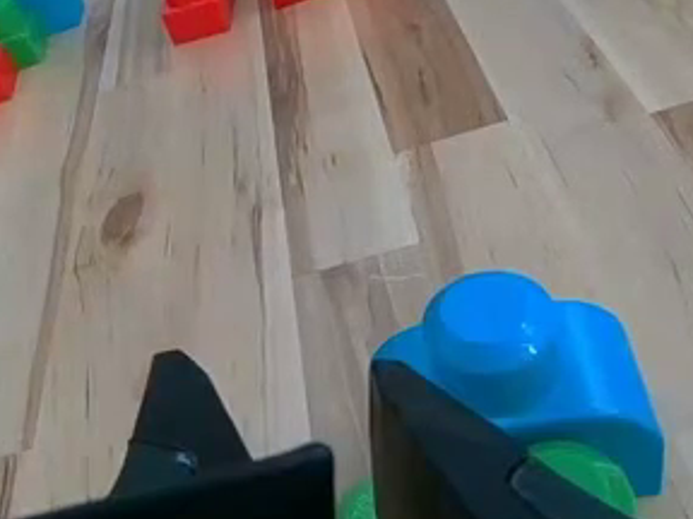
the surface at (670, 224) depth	236 mm
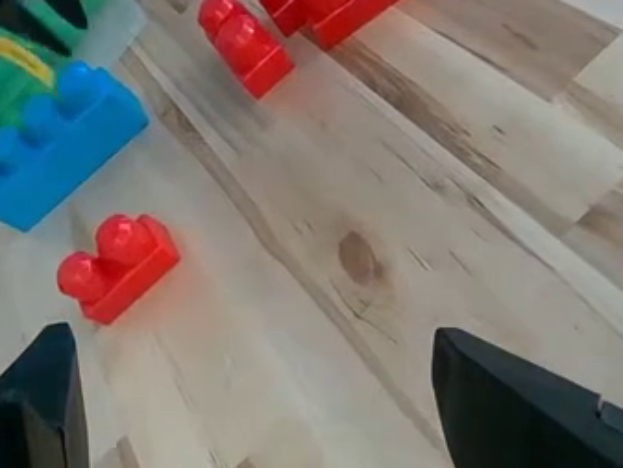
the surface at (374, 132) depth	314 mm
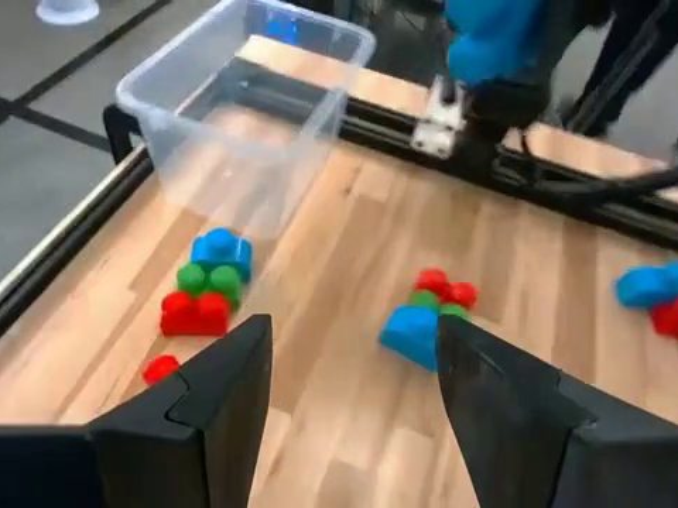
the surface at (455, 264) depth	529 mm
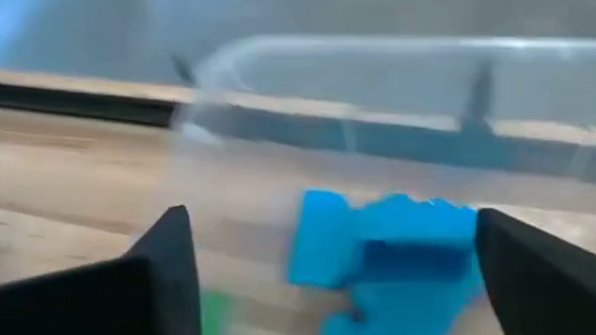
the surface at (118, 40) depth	1777 mm
